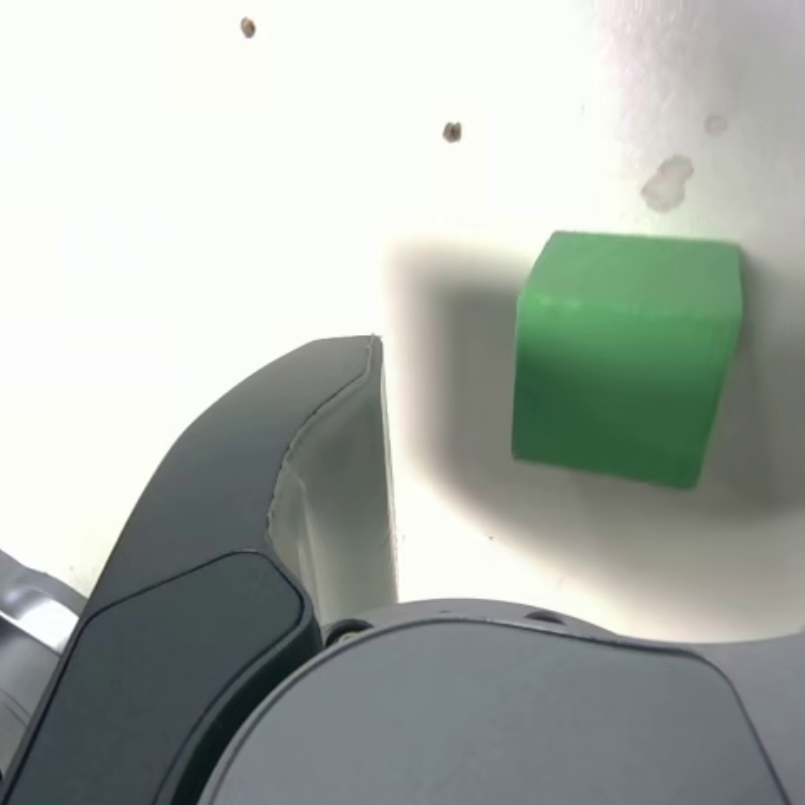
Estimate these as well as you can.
From the image, the width of the green cube is estimated at 1.5 in.
The green cube has a depth from the camera of 4.9 in.
